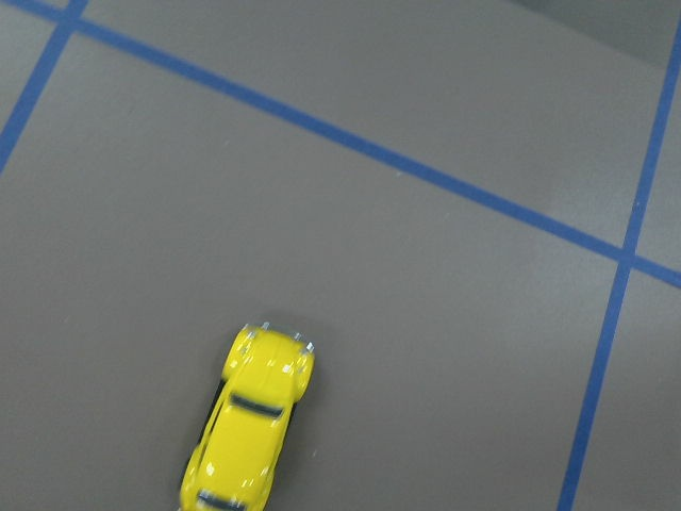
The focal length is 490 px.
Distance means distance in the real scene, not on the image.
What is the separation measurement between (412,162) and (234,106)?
0.122 metres

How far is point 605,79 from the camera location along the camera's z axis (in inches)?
14.37

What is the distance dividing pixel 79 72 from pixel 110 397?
0.648ft

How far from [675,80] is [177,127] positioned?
368mm

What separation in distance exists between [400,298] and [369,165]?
0.295 feet

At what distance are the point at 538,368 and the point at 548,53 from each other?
22.6 centimetres

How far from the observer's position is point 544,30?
362 millimetres

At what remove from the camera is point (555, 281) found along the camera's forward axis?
0.339 meters

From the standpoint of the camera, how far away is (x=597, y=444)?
33.0cm

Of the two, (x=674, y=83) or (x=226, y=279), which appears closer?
(x=226, y=279)

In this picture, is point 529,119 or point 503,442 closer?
point 503,442

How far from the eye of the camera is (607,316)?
34.2cm

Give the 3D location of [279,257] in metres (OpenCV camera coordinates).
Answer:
(-0.038, 0.000, 0.310)

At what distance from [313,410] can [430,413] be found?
7.5 centimetres

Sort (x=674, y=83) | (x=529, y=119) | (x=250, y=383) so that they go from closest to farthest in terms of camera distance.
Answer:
(x=250, y=383)
(x=529, y=119)
(x=674, y=83)

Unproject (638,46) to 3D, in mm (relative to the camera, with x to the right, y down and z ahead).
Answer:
(227, -161, 373)

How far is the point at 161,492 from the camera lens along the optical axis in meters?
0.282

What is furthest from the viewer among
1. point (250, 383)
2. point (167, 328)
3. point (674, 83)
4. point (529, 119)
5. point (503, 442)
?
point (674, 83)

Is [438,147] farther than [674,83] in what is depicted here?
No

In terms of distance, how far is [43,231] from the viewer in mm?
289

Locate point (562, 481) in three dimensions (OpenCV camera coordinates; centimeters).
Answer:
(14.5, 14.7, 32.3)

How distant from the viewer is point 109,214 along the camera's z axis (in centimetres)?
29.6

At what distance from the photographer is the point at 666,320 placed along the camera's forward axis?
35.0 centimetres
